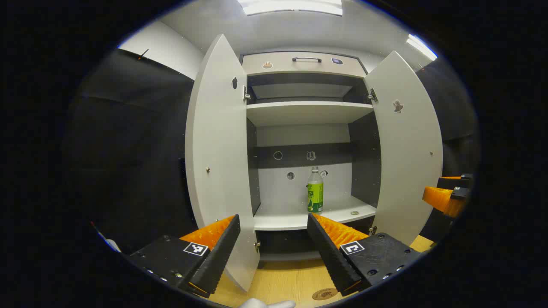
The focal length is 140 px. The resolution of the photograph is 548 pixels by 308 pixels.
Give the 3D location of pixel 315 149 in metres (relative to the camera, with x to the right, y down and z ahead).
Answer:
(0.200, -0.041, 0.694)

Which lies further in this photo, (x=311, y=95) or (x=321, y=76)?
(x=311, y=95)

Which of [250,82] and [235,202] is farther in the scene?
[250,82]

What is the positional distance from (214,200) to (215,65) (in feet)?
0.925

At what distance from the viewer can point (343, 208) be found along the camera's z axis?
1.752 feet

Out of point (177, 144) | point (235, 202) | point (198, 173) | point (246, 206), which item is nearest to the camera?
point (198, 173)

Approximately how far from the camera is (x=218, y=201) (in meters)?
0.217

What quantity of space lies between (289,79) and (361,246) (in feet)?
1.936

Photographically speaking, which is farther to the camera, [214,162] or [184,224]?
[184,224]

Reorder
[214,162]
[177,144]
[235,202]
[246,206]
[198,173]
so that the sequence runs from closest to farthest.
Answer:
[198,173] → [214,162] → [235,202] → [246,206] → [177,144]

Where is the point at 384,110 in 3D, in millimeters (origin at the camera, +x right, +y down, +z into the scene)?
(376, -184, 345)

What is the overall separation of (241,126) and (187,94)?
2.898ft

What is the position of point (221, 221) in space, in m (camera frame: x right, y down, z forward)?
(-0.063, 0.083, 0.132)

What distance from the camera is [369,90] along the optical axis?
15.56 inches

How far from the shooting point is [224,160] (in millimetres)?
259

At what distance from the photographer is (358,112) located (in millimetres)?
468

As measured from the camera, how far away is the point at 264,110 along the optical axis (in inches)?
17.81

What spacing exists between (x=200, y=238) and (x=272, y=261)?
54.6cm

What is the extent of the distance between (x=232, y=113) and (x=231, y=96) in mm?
48

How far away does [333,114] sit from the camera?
51.5 cm

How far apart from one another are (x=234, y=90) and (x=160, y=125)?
714 mm

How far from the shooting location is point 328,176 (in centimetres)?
70.0

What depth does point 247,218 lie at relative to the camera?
36.8 centimetres
